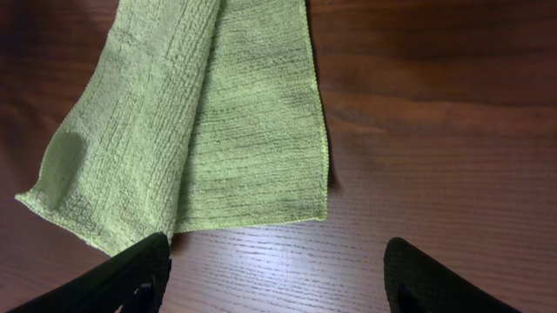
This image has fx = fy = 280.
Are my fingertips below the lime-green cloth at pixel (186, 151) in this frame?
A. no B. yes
B
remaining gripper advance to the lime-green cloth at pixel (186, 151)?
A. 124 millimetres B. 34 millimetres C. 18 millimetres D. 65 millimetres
A
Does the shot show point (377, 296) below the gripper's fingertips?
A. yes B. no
A
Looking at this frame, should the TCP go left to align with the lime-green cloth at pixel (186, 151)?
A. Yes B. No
A
